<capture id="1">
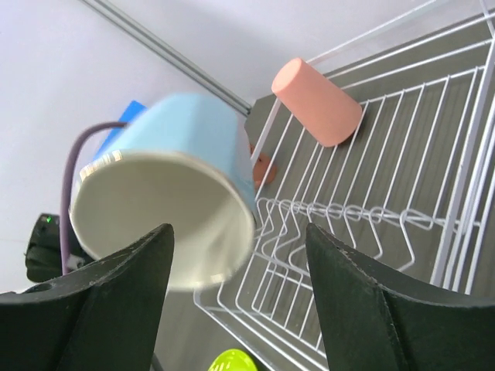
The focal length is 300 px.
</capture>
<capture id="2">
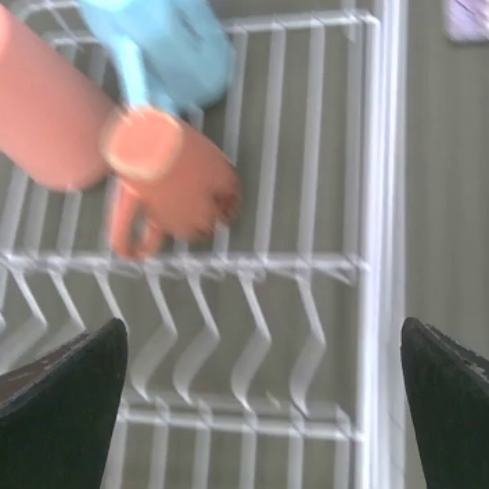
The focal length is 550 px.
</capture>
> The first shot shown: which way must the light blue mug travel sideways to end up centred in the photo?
right
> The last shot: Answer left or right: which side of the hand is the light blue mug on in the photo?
left
